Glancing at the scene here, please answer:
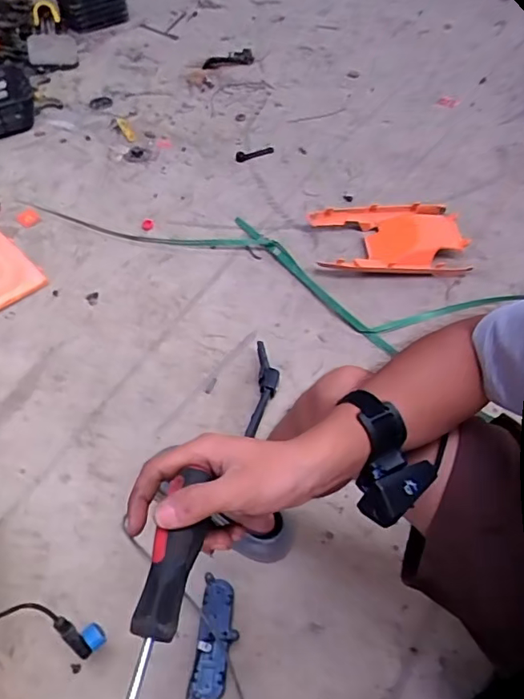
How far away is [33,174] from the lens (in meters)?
1.665

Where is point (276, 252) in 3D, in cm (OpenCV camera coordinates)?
(3.8, -24.6, 133.7)

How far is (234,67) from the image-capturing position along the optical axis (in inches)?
91.82

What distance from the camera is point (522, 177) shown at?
1.503 metres

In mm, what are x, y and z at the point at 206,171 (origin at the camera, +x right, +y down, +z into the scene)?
(-178, -566, 1675)

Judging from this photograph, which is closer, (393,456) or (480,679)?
(393,456)

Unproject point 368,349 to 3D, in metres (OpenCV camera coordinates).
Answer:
(0.229, -0.001, 1.134)

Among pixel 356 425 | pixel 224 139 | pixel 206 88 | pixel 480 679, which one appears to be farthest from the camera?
pixel 206 88

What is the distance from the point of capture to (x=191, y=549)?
33.1 cm

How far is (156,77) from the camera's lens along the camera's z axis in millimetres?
2261

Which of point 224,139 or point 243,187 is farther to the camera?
point 224,139

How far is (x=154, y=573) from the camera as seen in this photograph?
1.051 feet

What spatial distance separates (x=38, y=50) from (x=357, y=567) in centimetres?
254.0

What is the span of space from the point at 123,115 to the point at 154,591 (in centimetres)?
201.5

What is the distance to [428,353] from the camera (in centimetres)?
46.0

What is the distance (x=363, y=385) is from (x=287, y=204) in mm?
1144

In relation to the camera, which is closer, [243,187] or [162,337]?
[162,337]

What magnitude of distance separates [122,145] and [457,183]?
1117 mm

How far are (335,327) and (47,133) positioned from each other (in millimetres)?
1375

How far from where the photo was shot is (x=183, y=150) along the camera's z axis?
1765mm

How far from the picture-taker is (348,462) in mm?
397

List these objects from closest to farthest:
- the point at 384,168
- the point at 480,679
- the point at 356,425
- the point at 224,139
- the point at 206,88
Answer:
the point at 356,425 → the point at 480,679 → the point at 384,168 → the point at 224,139 → the point at 206,88

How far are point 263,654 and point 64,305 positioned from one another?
2.883ft
